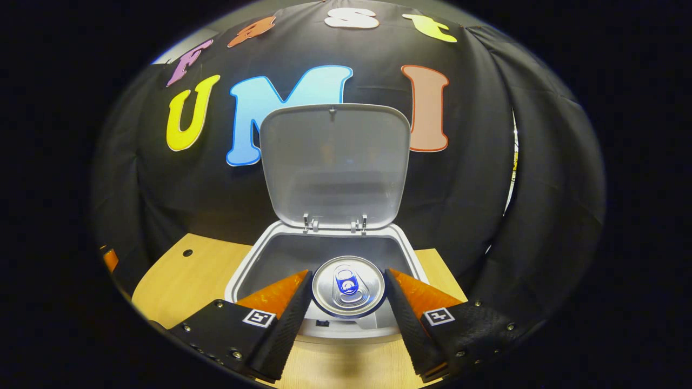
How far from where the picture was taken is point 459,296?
1.072ft

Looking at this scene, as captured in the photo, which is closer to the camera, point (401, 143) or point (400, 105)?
point (401, 143)

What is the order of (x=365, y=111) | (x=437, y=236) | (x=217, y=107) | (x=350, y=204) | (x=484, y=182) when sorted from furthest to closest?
(x=437, y=236), (x=484, y=182), (x=217, y=107), (x=350, y=204), (x=365, y=111)

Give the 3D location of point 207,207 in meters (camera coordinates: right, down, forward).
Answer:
(-0.510, 0.033, 0.481)

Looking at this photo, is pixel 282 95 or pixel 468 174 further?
pixel 468 174

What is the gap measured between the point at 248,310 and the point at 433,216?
56.1cm

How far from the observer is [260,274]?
18.9 centimetres

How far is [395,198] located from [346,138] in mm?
111

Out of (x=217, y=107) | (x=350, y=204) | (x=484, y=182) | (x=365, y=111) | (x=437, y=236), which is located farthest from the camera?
(x=437, y=236)

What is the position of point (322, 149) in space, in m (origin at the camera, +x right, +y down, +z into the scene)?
(-0.029, -0.069, 0.200)

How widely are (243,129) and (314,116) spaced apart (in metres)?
0.328

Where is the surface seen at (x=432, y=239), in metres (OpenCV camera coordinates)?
(0.306, 0.160, 0.552)

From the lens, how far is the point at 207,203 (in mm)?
473

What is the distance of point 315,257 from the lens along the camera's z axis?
28.7 centimetres

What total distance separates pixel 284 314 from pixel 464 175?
0.576 meters

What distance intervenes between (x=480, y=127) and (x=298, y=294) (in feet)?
2.066

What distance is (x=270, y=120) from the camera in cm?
17.7

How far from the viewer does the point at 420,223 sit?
521 mm

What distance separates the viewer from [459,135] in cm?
40.0

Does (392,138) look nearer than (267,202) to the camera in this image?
Yes

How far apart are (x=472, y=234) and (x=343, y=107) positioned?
627 mm

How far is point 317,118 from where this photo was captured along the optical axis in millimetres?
179

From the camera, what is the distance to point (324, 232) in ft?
0.848
